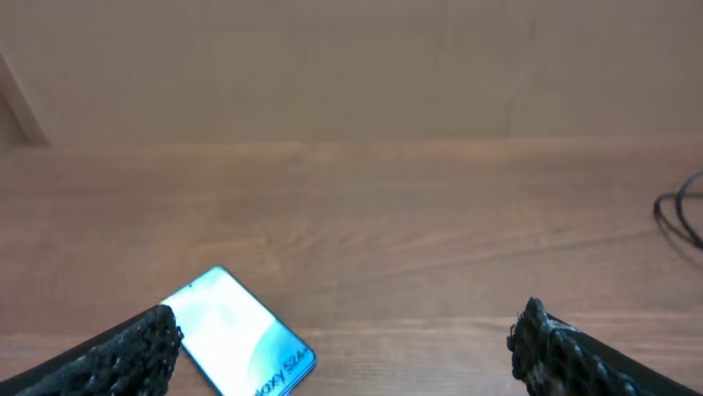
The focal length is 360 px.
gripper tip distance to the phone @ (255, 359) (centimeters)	24.4
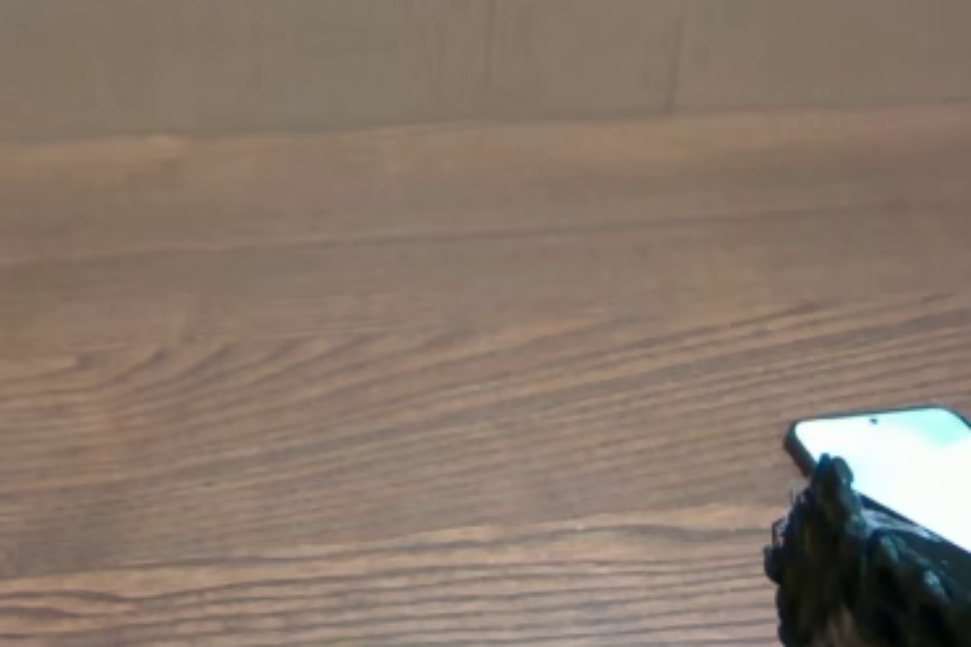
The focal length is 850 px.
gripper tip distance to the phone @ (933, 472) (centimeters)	31.3
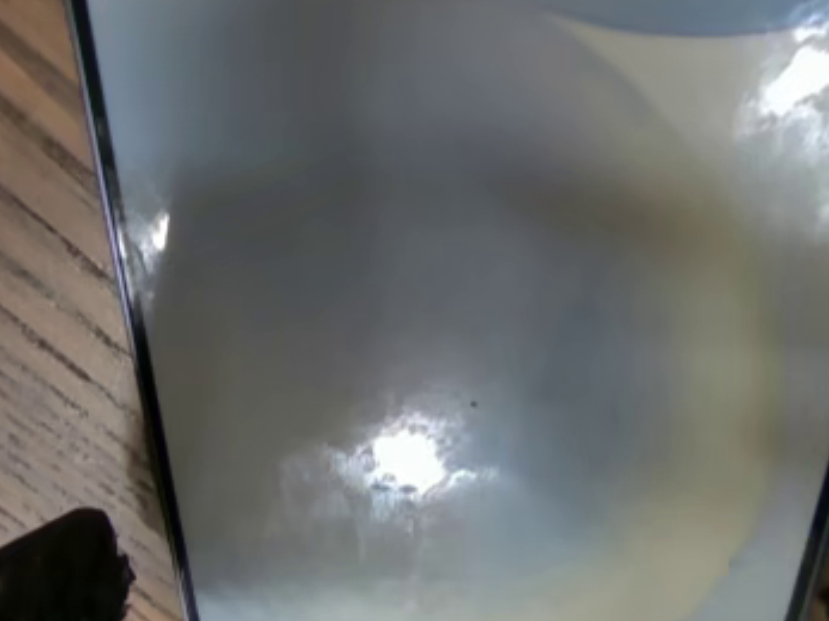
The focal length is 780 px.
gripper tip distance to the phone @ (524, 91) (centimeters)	5.8
